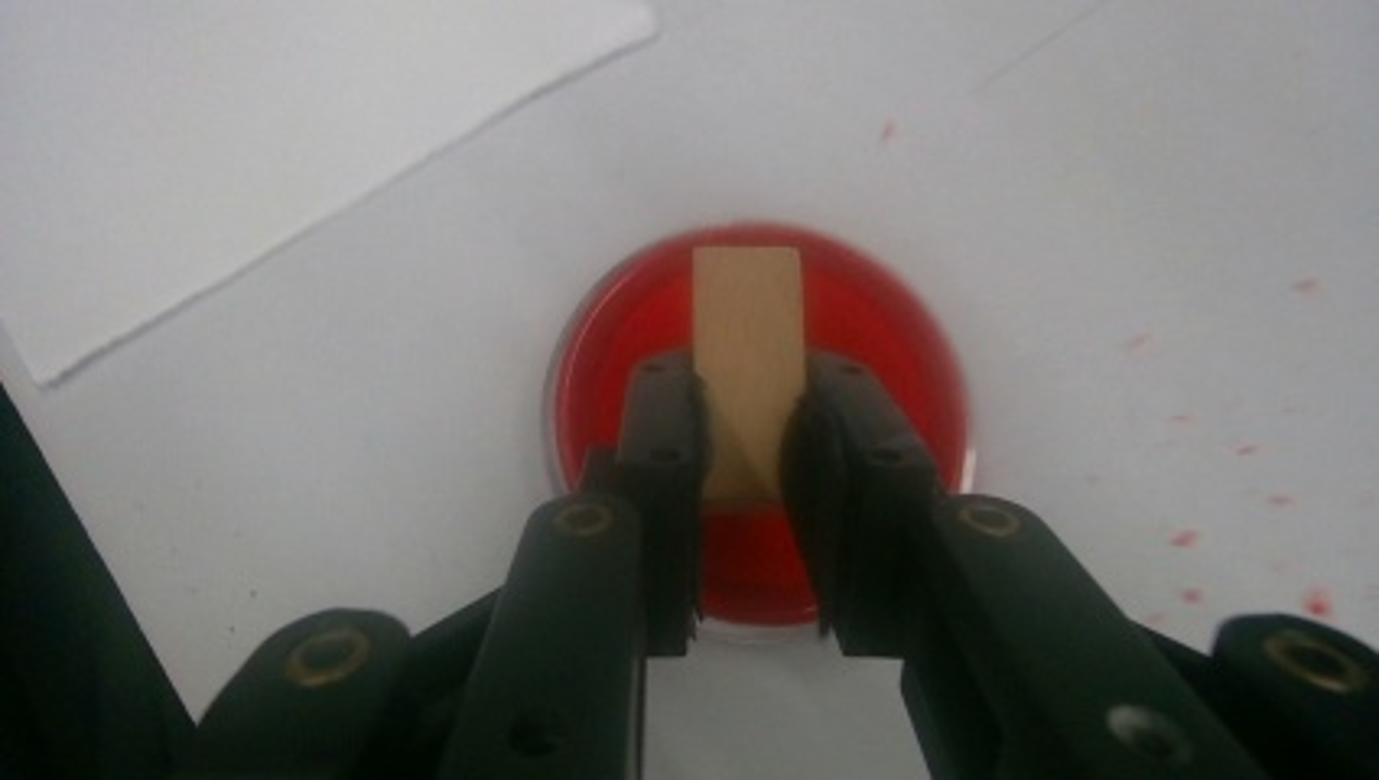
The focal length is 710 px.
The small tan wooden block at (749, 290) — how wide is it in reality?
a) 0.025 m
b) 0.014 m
b
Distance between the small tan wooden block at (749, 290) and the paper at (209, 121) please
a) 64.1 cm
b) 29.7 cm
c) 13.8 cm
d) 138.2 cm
c
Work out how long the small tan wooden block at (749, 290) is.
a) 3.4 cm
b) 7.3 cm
a
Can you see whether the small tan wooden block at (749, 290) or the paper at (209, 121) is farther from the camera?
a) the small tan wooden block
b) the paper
b
